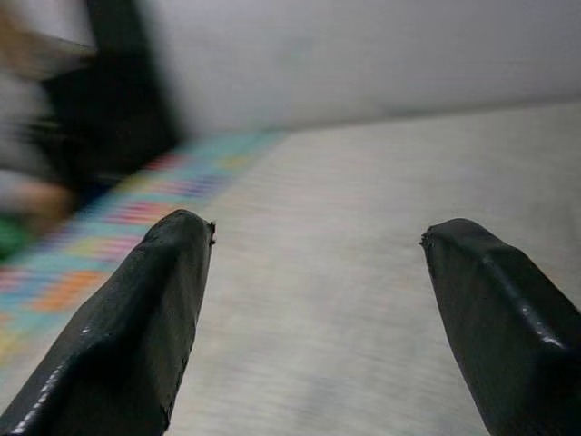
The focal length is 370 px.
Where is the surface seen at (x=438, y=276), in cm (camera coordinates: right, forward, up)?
(3.9, 9.8, -1.6)

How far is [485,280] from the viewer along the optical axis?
0.237 feet

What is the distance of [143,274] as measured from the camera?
6.7 cm

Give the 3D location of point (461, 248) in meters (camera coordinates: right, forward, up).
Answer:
(0.038, 0.082, -0.007)

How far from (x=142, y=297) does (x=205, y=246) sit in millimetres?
37

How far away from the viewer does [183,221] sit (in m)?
0.091

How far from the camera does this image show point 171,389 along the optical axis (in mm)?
75

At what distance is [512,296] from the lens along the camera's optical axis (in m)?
0.066

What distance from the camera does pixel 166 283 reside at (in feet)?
0.222

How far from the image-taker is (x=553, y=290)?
66 mm

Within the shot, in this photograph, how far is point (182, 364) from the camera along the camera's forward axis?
3.19 inches

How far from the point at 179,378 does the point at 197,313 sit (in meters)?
0.017

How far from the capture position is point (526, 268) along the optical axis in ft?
0.231

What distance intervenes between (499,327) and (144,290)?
0.211 feet

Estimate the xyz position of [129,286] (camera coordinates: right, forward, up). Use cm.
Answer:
(-2.8, 6.4, -1.2)
